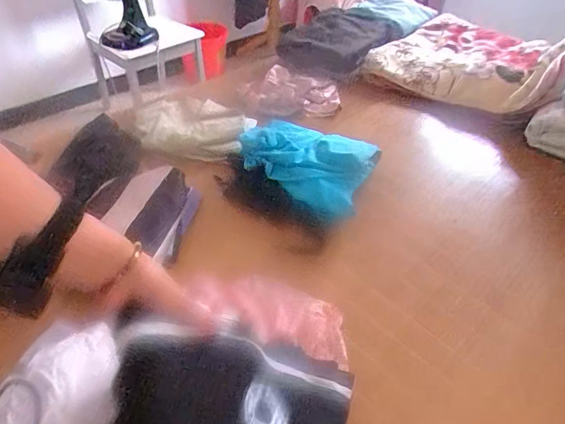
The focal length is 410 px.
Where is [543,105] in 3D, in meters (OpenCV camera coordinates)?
(0.641, -0.263, 1.007)

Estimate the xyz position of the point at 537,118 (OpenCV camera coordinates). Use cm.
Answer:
(61.4, -22.5, 98.7)

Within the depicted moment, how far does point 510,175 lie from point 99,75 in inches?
76.15

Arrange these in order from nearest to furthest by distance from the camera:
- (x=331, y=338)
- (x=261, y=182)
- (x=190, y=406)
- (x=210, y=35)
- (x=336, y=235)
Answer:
(x=190, y=406), (x=331, y=338), (x=336, y=235), (x=261, y=182), (x=210, y=35)

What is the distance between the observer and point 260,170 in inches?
33.34

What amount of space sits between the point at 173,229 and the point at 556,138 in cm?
87.7

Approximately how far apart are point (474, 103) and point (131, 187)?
92.9cm

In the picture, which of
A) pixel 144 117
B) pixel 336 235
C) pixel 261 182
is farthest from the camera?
pixel 144 117

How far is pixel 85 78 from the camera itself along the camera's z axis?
80.72 inches

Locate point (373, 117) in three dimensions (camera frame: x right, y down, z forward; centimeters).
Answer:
(25.0, -26.1, 112.9)

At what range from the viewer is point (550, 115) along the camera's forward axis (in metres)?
0.960

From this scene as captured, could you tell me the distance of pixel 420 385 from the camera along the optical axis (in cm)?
58.8

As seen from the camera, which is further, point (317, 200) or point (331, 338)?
point (317, 200)

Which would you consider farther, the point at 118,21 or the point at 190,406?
the point at 118,21

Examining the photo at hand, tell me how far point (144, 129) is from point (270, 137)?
317 mm

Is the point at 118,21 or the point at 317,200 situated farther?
the point at 118,21

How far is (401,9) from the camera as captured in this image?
1.416 metres

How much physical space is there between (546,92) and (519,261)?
493mm

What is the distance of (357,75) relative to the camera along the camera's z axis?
1309mm

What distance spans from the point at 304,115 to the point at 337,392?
2.682 ft

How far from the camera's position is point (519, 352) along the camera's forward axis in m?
0.627

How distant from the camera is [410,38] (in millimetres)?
1457

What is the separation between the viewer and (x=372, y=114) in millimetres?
1131
